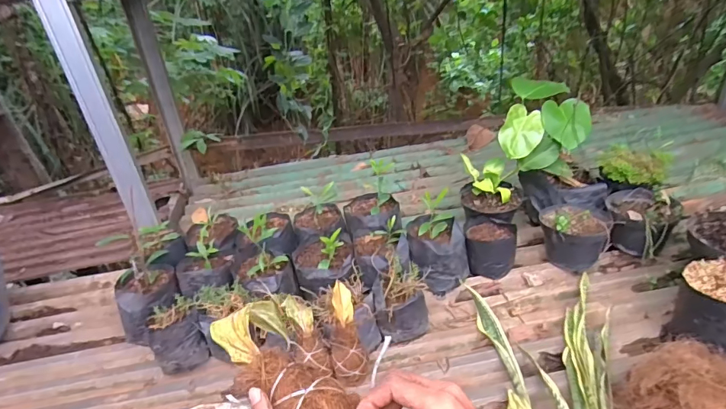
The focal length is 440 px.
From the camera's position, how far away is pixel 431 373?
884 mm

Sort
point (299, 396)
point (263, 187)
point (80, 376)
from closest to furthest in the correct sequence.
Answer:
point (299, 396)
point (80, 376)
point (263, 187)

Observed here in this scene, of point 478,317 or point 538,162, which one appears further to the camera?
point 538,162

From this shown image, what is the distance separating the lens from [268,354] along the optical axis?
0.421 meters

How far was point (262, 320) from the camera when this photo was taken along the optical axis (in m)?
0.495

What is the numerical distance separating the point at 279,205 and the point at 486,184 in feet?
2.462

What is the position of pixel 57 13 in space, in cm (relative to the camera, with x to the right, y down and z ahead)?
(-69.6, -43.5, 99.9)

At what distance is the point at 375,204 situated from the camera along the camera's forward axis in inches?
48.45

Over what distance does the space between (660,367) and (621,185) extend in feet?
1.996

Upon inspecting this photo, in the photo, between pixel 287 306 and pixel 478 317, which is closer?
pixel 287 306

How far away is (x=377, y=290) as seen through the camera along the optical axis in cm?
99.0

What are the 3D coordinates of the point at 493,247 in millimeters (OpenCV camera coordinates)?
(326, 107, 1093)

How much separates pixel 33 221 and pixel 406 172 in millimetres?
1421

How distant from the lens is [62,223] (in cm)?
162.7

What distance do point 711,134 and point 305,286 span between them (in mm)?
1560

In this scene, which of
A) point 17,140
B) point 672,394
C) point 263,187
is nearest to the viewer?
point 672,394

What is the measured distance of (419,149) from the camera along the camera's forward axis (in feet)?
5.841

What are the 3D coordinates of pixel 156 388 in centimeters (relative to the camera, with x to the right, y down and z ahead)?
(-45.2, 40.2, 96.0)

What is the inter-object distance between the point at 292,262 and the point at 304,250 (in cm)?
5.4

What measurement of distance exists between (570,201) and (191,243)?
3.345 feet

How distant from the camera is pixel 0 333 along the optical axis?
111.6cm

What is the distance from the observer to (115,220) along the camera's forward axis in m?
1.599

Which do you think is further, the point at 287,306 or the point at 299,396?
the point at 287,306
